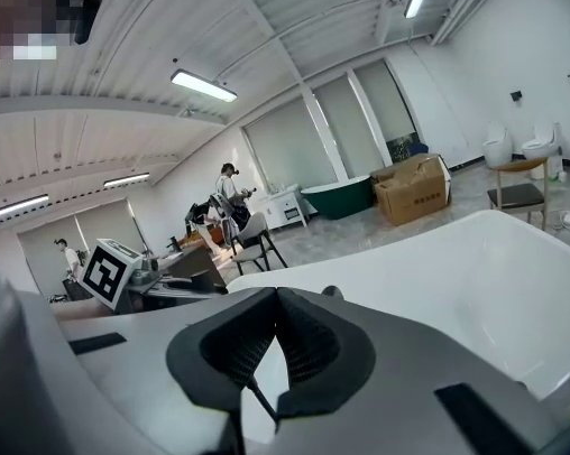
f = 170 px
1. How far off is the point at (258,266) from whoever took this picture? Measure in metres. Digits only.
2.34
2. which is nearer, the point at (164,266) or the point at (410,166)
point at (164,266)
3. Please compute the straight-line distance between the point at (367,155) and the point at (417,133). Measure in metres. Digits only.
1.16
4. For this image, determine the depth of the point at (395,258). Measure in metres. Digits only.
0.69
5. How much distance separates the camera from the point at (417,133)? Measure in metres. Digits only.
2.61
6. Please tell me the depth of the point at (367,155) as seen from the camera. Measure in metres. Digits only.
3.09
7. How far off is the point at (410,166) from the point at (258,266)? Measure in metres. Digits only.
2.42
